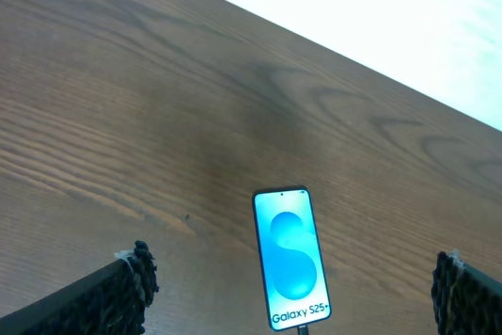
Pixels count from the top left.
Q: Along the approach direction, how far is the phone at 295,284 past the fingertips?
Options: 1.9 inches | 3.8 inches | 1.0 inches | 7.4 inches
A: 7.4 inches
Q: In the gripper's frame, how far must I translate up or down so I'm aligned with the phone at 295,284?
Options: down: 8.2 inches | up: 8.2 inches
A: down: 8.2 inches
